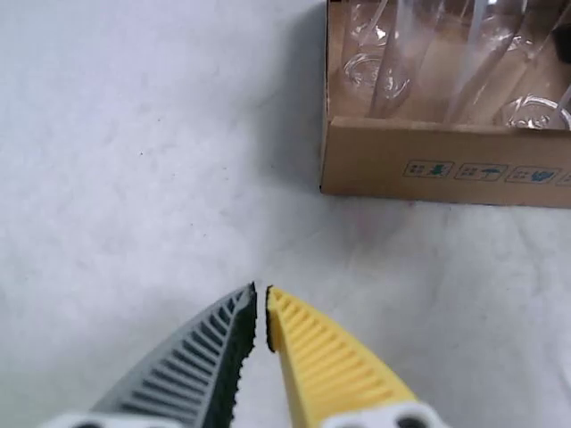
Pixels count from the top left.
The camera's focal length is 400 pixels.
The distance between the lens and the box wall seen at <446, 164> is 17.3 cm.
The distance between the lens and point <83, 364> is 16.2 cm.
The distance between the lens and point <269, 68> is 23.8 cm.
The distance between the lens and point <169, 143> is 21.3 cm.
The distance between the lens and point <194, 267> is 18.1 cm.
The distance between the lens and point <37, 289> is 17.6 cm.
